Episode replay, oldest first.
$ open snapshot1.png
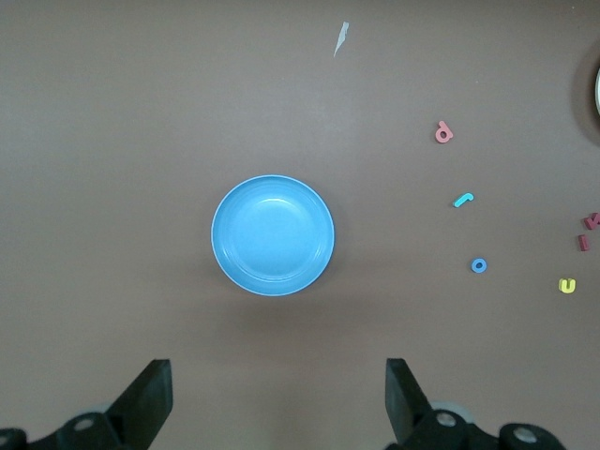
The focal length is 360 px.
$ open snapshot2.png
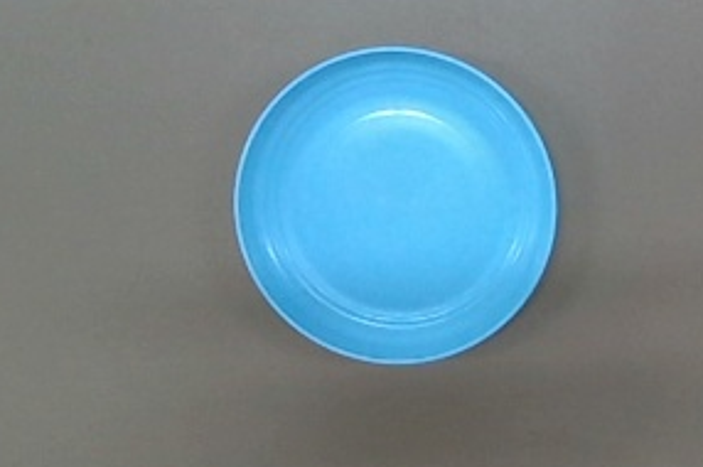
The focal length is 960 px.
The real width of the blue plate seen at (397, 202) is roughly 20cm.
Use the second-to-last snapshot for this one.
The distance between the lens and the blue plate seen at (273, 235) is 61cm.
